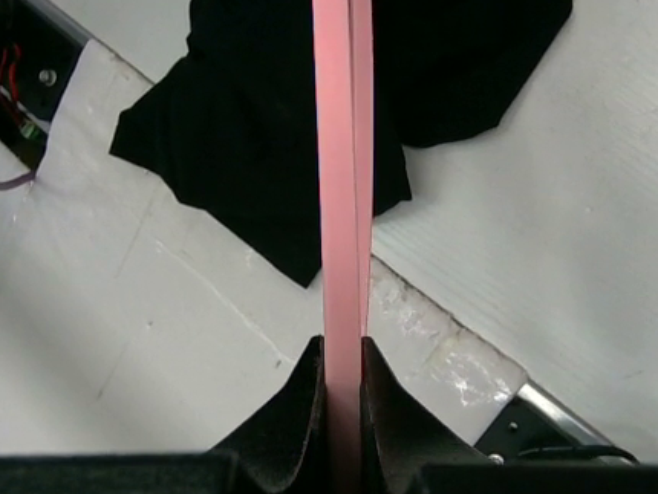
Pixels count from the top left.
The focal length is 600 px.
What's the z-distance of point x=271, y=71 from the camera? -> 32.5 cm
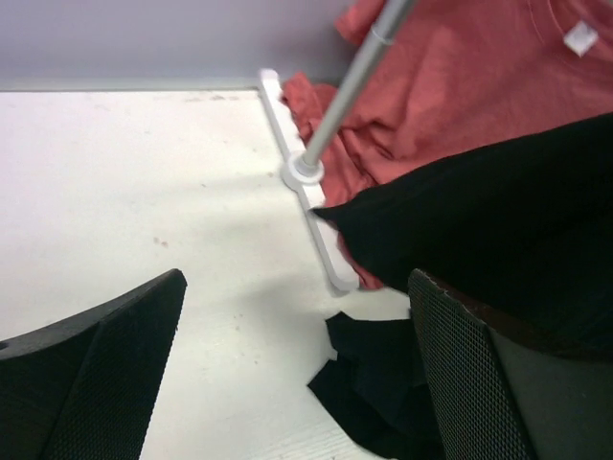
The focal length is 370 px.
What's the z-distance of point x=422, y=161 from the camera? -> 59.3 cm
